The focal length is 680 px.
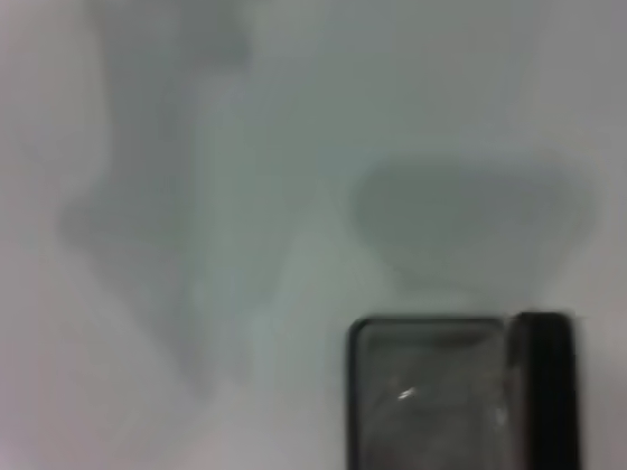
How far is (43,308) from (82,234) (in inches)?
1.14

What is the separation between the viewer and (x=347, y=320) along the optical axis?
264 mm

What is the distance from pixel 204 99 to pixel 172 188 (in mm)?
37

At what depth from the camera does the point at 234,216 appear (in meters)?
0.259

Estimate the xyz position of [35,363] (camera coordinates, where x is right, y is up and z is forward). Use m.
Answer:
(-0.097, -0.045, 0.242)

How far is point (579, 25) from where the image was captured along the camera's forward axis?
0.293m

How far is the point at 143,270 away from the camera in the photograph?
25.2cm

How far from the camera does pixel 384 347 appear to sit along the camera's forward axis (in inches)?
10.41

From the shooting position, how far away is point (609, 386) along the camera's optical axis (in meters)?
0.277

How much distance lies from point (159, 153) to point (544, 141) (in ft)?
0.519

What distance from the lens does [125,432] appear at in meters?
0.245

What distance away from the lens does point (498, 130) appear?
282 millimetres

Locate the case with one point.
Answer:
(465, 410)

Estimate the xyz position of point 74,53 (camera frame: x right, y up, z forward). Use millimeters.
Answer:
(-88, 67, 254)

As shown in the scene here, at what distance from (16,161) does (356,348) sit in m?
0.142
